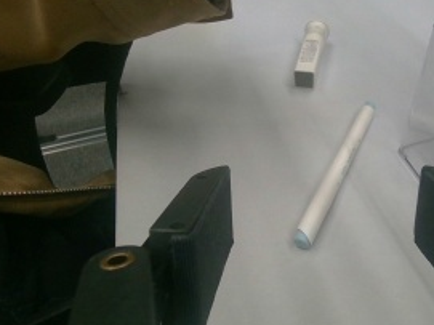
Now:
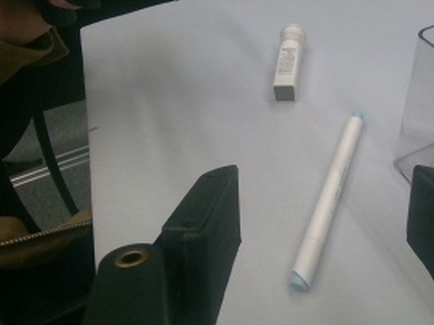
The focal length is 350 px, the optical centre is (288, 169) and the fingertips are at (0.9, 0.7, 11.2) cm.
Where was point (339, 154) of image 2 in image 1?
[349, 137]
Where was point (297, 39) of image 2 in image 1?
[320, 32]
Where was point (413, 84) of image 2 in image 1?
[425, 72]
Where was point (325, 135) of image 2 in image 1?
[338, 120]
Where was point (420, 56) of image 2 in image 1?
[433, 46]
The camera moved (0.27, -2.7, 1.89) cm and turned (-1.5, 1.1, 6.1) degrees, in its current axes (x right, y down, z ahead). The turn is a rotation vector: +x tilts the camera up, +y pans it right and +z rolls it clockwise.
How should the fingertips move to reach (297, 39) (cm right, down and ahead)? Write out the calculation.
In image 1: (320, 32)
Lens distortion: small
With the camera's turn undone = (320, 32) rotated by (1.5, -1.1, -6.1) degrees = (298, 19)
Disparity in y = 19 - 39 = -20 px
Pixels from centre = 19 - 169 = -150 px
Depth = (focal length × move down - pixels from centre × move ahead) / disparity = (350 × (-2.7) - (-150) × 1.89) / (-20) = (-945 - (-283.5)) / (-20) = -661.5 / (-20) = 33.1 cm
Right of the camera ≈ 0.8 cm
Down from the camera ≈ -12.4 cm
Offset = (right, down, depth) - fingertips = (0.8, -12.4, 33.1) - (0.9, 0.7, 11.2) = (-0.1, -13.1, 21.9) cm
Would the fingertips close on that exact spot? no
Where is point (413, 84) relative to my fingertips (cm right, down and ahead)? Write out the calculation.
In image 1: (425, 72)
Lens distortion: small
With the camera's turn undone = (425, 72) rotated by (1.5, -1.1, -6.1) degrees = (407, 49)
Disparity in y = 49 - 84 = -35 px
Pixels from centre = 49 - 169 = -120 px
Depth = (focal length × move down - pixels from centre × move ahead) / disparity = (350 × (-2.7) - (-120) × 1.89) / (-35) = (-945 - (-226.8)) / (-35) = -718.2 / (-35) = 20.5 cm
Right of the camera = (x - centre x) × depth / focal length = (413 - 288) × 20.5 / 350 = 7.3 cm
Down from the camera = (y - centre y) × depth / focal length = (84 - 169) × 20.5 / 350 = -5.0 cm
Offset = (right, down, depth) - fingertips = (7.3, -5.0, 20.5) - (0.9, 0.7, 11.2) = (6.4, -5.7, 9.3) cm
Would the fingertips close on that exact spot? no
